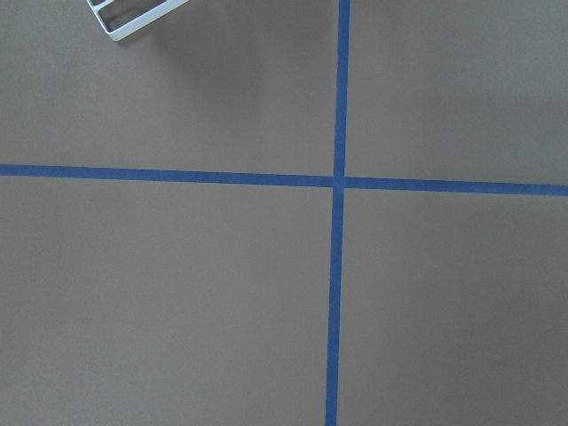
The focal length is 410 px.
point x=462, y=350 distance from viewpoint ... 36.1 centimetres
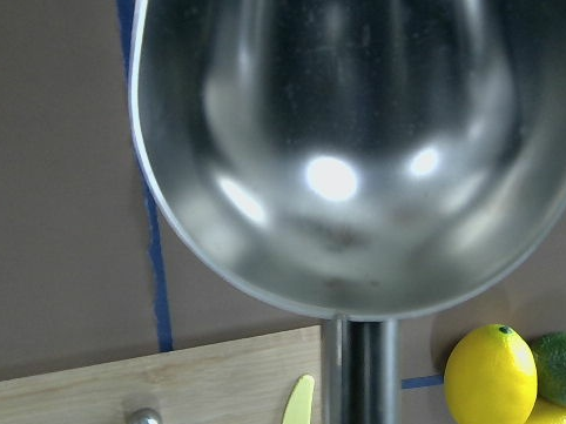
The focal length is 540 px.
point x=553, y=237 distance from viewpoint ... 39.8 centimetres
